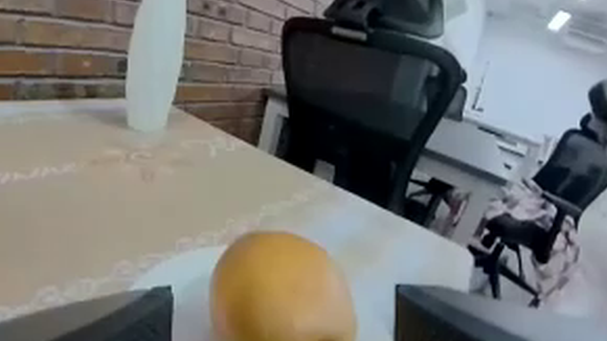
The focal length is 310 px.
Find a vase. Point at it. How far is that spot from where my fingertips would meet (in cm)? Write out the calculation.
Where the fingertips would meet: at (315, 279), depth ≈ 11.0 cm
Vase: at (160, 19), depth ≈ 38.2 cm
Ahead = object depth - fingertip depth = 38.2 - 11.0 = 27.2 cm
Right of the fingertips ≈ -18.3 cm
Down from the fingertips ≈ -20.4 cm
Straight-line distance = sqrt(ahead^2 + right^2 + down^2) = sqrt(27.2^2 + (-18.3)^2 + (-20.4)^2) = 38.6 cm
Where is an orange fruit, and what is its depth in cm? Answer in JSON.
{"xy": [285, 335], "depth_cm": 9.9}
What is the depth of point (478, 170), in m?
0.75
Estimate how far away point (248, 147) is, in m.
0.47
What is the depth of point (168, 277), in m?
0.19
